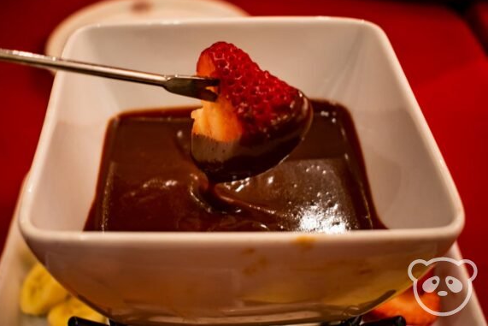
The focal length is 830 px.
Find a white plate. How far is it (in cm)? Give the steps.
Pixel: (141, 12)
Opposite edges: (52, 32), (245, 12)
Apparent size = √((245 − 52)² + (32 − 12)²) = 194 px
Actual size ≈ 11.9 cm
Depth = focal length × actual size ÷ apparent size = 830 × 11.9 ÷ 194 = 50.9 cm
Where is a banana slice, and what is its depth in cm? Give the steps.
Pixel: (40, 292)
Opposite edges: (33, 315), (47, 271)
Apparent size = √((47 − 33)² + (315 − 271)²) = 46 px
Actual size ≈ 1.8 cm
Depth = focal length × actual size ÷ apparent size = 830 × 1.8 ÷ 46 = 32.5 cm
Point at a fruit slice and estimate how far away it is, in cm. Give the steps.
Pixel: (244, 117)
Opposite edges: (239, 49), (248, 175)
Apparent size = √((248 − 239)² + (175 − 49)²) = 126 px
Actual size ≈ 4.2 cm
Depth = focal length × actual size ÷ apparent size = 830 × 4.2 ÷ 126 = 27.7 cm
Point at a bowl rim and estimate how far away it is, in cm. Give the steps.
Pixel: (244, 238)
Opposite edges: (32, 173), (442, 156)
Apparent size = √((442 − 32)² + (173 − 156)²) = 410 px
Actual size ≈ 12.1 cm
Depth = focal length × actual size ÷ apparent size = 830 × 12.1 ÷ 410 = 24.5 cm
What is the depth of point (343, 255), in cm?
24.3
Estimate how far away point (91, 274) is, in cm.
25.2
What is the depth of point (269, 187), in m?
0.303
